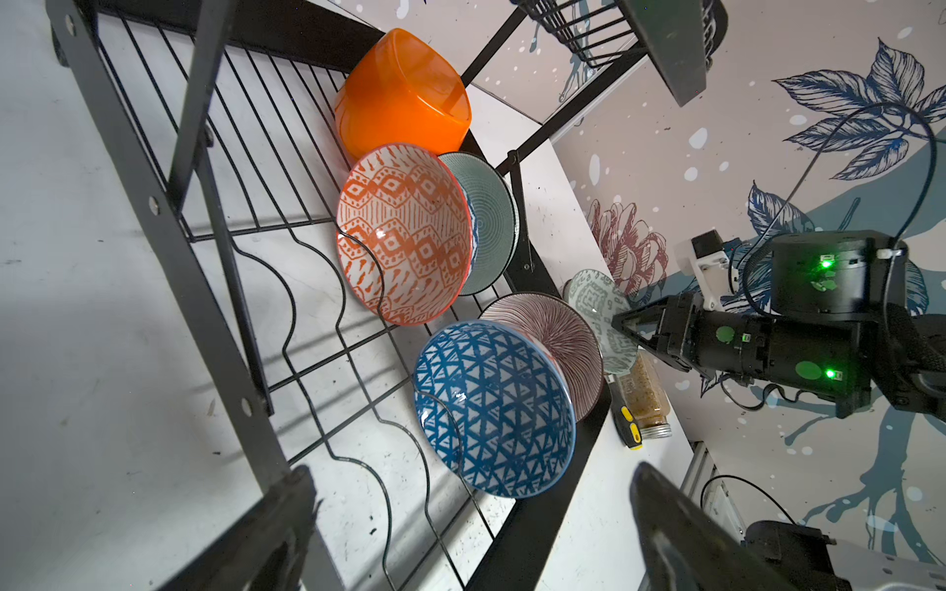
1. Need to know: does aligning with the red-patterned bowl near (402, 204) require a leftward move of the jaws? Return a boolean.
true
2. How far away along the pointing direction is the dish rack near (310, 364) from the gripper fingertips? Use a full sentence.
The remaining forward travel before the fingers are even with the dish rack near (310, 364) is 116 mm.
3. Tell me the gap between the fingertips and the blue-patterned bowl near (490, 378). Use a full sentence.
The blue-patterned bowl near (490, 378) lies roughly 142 mm from the fingertips.
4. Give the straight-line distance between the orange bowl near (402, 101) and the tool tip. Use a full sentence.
The orange bowl near (402, 101) lies roughly 250 mm from the fingertips.
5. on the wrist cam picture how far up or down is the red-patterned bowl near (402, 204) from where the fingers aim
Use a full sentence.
In the tool frame, the up-or-down offset from the tool line to the red-patterned bowl near (402, 204) is 24 mm up.
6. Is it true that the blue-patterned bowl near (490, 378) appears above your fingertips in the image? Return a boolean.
True.
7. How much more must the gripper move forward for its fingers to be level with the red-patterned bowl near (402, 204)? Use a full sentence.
The fingertips would draw even with the red-patterned bowl near (402, 204) after a forward move of 209 mm.
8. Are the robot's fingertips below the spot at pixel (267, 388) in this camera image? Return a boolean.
True.
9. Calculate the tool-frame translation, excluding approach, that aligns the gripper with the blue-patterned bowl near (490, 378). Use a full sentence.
In gripper coordinates, pointing the fingers straight at the blue-patterned bowl near (490, 378) calls for a shift of 16 mm right and 71 mm down.
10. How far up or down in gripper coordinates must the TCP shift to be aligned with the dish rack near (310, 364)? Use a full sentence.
In the tool frame, the vertical correction needed to align with the dish rack near (310, 364) is 53 mm down.
